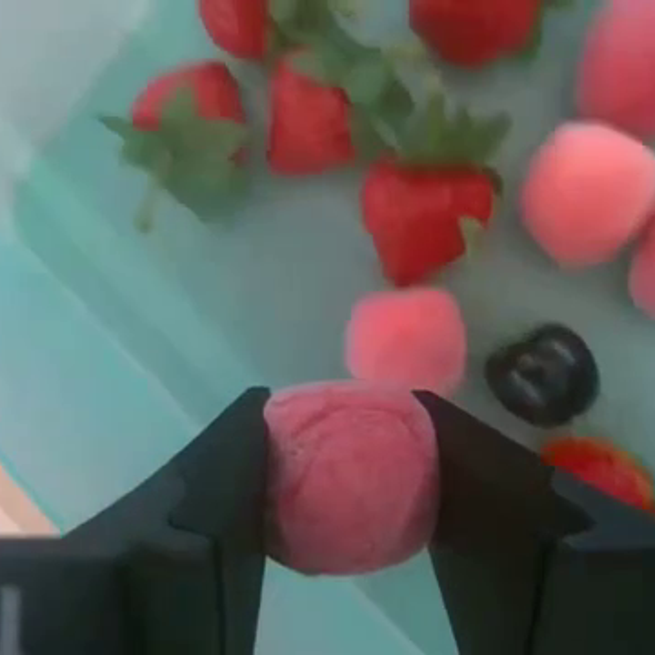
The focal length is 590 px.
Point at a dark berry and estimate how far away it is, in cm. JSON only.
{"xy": [541, 372], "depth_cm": 14.3}
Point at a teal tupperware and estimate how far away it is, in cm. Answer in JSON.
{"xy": [88, 330], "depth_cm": 19.1}
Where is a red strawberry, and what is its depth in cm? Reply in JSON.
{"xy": [590, 457], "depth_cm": 14.3}
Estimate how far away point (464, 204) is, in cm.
14.2
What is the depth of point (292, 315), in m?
0.18
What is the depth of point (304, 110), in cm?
14.6
